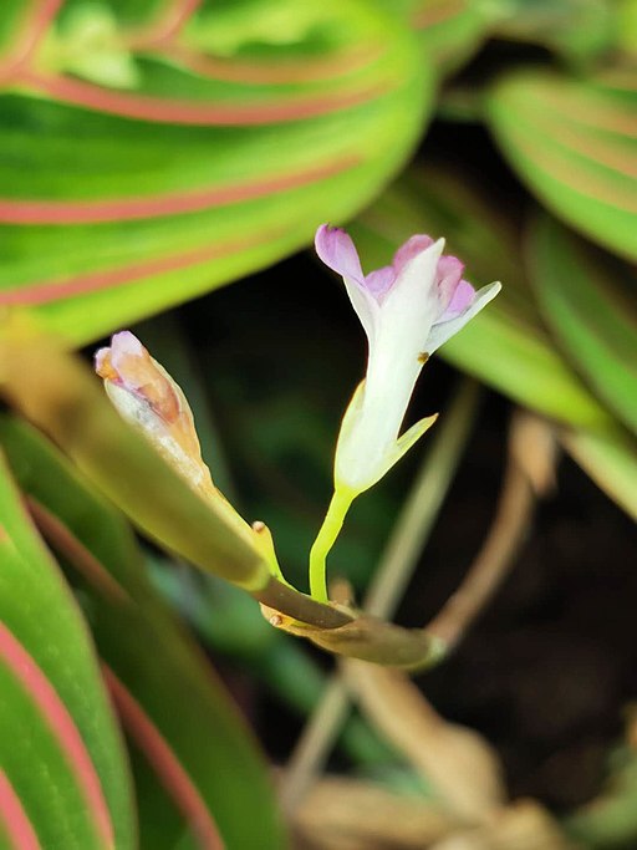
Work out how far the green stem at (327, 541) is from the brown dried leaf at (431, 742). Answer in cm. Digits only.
8.3
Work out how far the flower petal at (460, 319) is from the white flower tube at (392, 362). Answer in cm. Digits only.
0.6
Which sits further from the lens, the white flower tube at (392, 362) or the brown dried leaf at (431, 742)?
brown dried leaf
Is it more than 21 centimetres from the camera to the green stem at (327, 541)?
no
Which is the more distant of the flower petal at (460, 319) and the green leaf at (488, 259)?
green leaf
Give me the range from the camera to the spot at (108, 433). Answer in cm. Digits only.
8.2
